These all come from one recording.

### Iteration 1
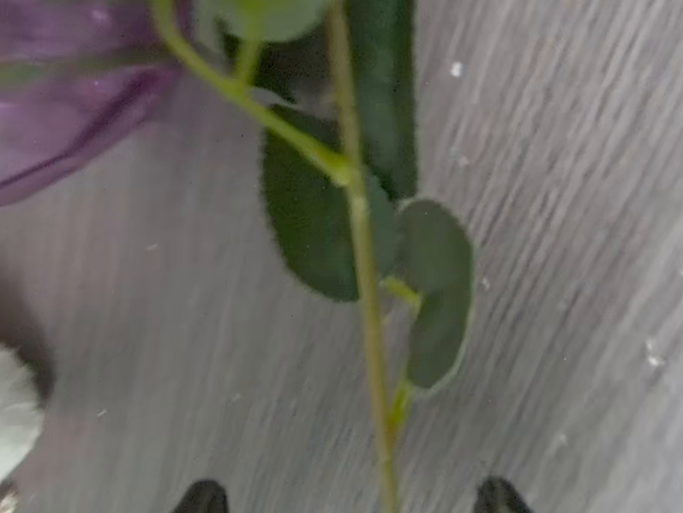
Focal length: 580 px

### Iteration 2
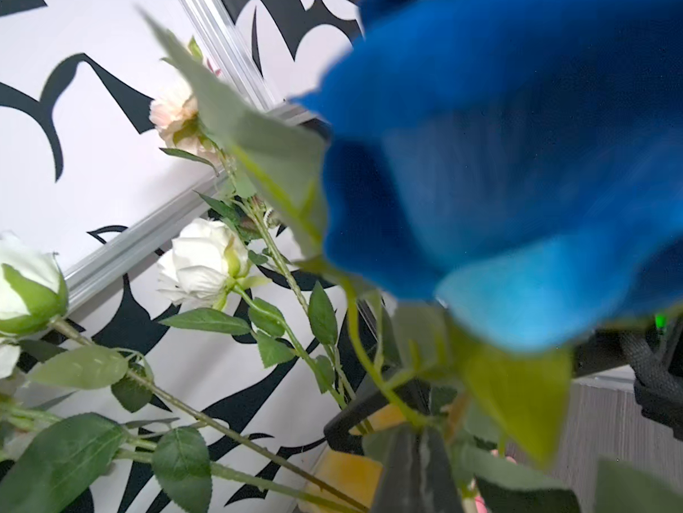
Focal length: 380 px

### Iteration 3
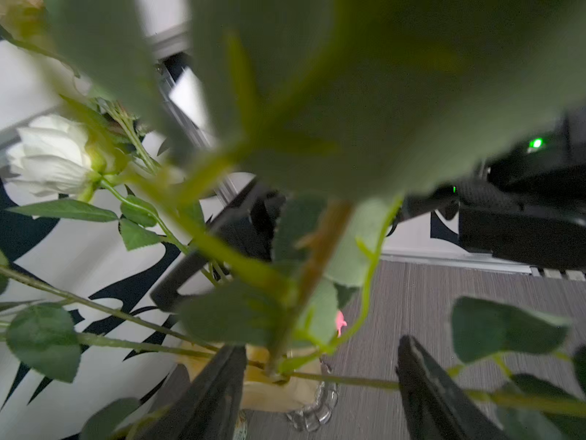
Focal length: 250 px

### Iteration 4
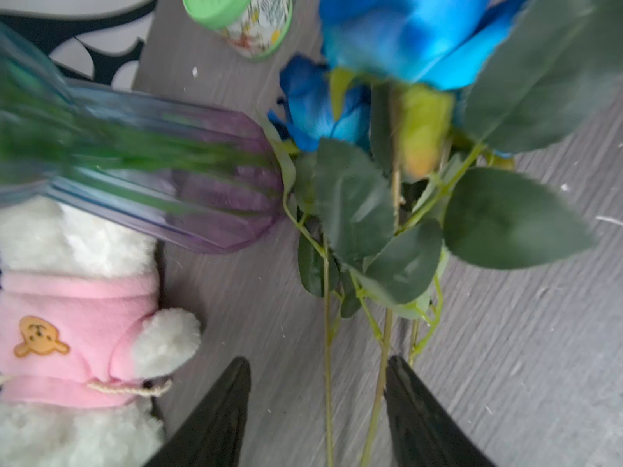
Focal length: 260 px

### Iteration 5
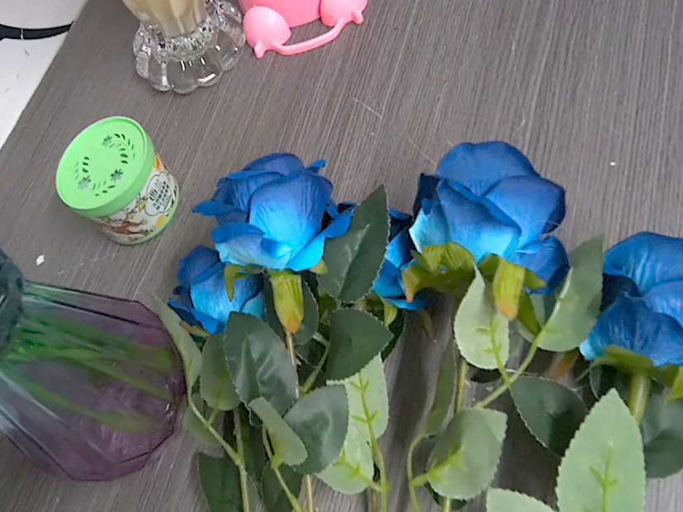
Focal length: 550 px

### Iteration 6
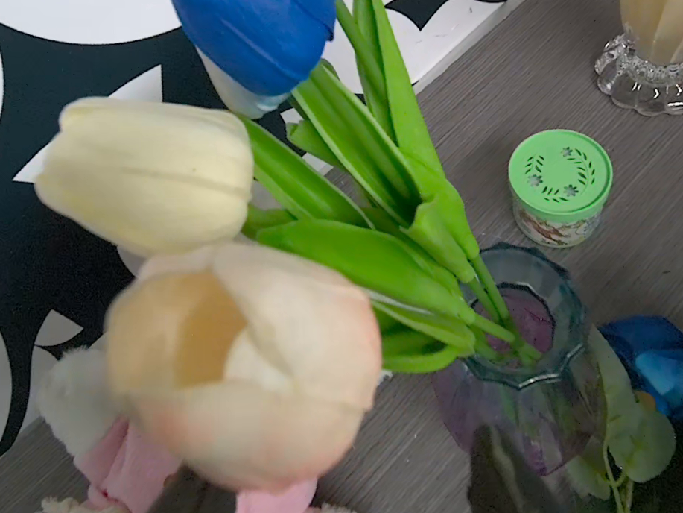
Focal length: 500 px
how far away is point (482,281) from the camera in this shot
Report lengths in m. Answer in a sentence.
The camera is 0.215 m from point (482,281).
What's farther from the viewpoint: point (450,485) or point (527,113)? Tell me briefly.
point (527,113)
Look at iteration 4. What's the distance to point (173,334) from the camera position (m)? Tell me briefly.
0.207 m or so.
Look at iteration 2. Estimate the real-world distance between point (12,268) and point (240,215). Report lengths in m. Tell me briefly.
Looks like 0.153 m.
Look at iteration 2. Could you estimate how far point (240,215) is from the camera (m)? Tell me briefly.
Maybe 0.376 m.
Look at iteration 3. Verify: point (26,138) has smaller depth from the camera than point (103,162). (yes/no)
yes
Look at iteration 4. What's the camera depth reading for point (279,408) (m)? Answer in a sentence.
I'd say 0.197 m.
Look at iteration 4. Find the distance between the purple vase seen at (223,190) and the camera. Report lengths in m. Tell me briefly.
Close to 0.148 m.
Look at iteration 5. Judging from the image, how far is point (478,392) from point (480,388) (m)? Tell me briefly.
About 0.002 m, straight-line.
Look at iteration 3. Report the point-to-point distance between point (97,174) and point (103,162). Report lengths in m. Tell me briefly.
Roughly 0.012 m.
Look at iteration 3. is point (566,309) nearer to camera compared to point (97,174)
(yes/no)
no
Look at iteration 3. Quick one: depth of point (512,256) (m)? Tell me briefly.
Around 0.114 m.
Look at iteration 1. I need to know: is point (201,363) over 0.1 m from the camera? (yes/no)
yes
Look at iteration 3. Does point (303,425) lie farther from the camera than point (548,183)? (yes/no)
yes
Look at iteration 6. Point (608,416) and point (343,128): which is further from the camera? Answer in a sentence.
Point (608,416) is deeper.
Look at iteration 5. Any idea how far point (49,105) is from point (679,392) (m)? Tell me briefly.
Around 0.483 m.
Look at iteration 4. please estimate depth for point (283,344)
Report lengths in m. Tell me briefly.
0.197 m from the camera.
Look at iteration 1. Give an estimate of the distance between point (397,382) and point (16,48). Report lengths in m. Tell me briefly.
Looks like 0.098 m.
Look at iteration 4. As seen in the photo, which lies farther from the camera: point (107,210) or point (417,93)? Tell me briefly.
Farther: point (107,210)
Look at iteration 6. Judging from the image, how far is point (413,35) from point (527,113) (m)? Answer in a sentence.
It's about 0.130 m.
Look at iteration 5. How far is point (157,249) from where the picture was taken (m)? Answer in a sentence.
Its depth is about 0.368 m.
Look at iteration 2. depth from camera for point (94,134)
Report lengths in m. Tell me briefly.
Estimated at 0.464 m.
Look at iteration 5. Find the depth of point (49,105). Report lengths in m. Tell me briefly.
Estimated at 0.461 m.
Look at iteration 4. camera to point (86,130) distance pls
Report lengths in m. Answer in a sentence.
I'd estimate 0.098 m.
